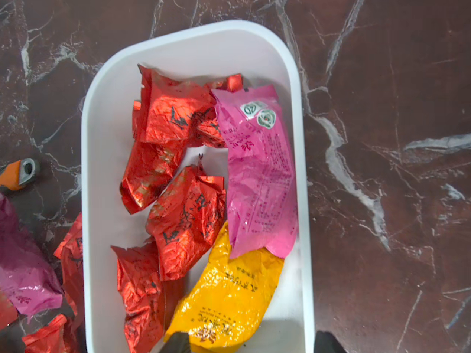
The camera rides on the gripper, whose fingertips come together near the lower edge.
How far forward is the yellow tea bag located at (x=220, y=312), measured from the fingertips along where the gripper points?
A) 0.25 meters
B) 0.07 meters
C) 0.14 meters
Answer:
B
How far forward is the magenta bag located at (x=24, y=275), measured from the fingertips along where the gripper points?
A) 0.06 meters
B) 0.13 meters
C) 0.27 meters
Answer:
B
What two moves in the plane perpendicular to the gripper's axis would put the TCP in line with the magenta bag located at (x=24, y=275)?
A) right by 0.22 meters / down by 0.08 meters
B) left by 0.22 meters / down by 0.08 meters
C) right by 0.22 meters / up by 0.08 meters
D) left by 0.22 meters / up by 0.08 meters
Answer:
B
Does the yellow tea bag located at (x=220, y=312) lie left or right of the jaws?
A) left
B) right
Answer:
A
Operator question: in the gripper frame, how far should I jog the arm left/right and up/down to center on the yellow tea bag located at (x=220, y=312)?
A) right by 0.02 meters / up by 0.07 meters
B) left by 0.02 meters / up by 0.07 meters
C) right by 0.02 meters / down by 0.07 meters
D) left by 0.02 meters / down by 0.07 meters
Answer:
D
